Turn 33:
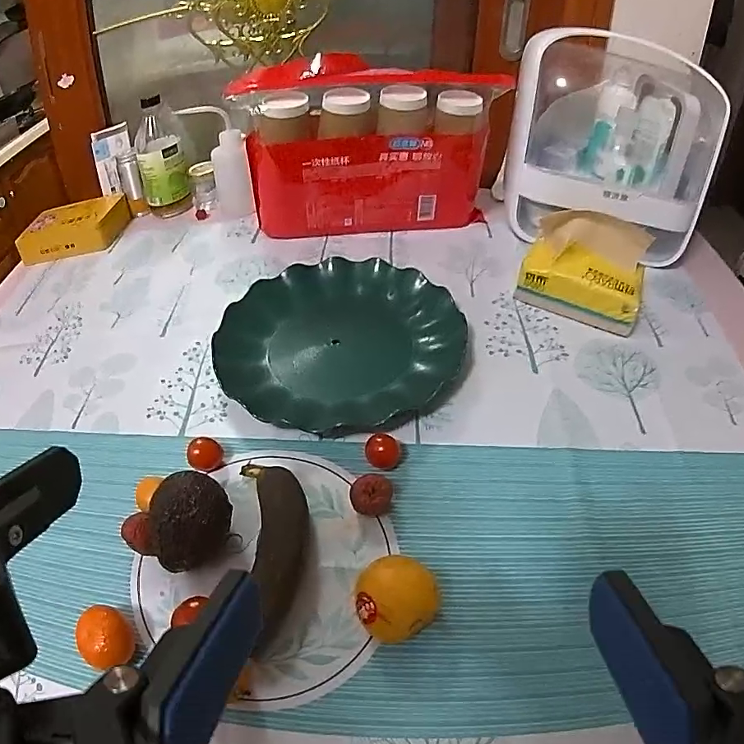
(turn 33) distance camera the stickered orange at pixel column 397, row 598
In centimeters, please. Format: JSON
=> {"value_cm": 28.6}
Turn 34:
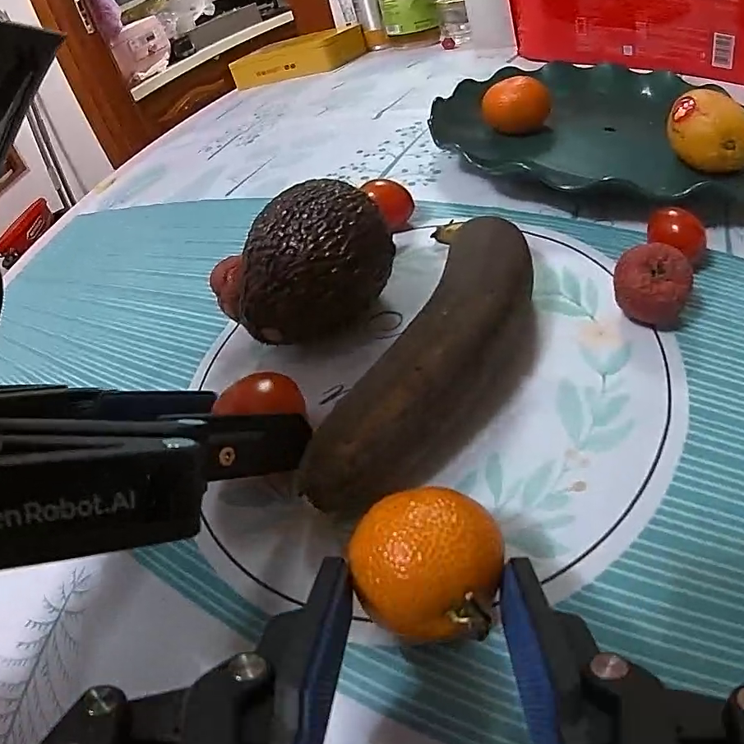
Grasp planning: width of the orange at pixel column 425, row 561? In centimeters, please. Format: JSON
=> {"value_cm": 3.6}
